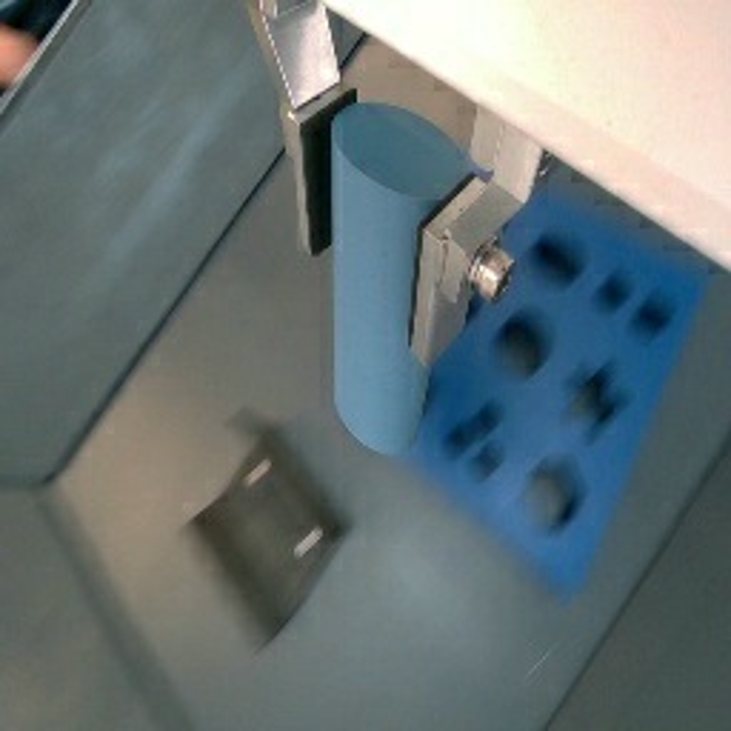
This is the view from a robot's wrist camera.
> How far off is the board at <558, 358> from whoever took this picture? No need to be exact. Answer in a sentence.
It's roughly 0.38 m from the lens.
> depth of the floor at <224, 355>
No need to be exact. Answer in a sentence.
That's 0.50 m.
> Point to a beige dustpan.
I don't see the beige dustpan anywhere in the frame.
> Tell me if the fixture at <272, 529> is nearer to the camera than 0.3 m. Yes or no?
no
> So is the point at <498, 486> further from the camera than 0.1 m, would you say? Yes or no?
yes
